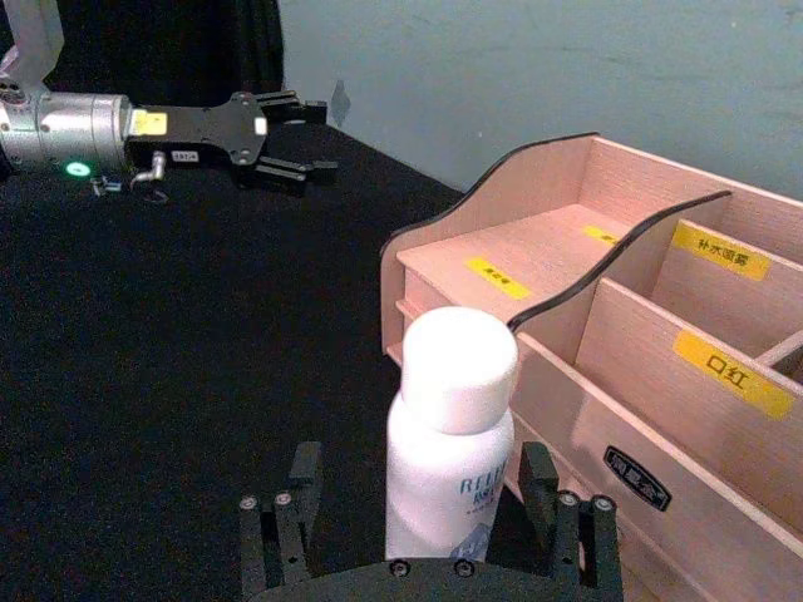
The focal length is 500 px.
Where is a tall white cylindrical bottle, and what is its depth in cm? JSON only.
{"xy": [449, 423], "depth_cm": 15.1}
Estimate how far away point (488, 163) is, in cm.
58.3
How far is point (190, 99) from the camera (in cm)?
89.4
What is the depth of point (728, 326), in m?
0.27
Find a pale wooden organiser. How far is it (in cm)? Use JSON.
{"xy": [645, 275], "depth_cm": 28.5}
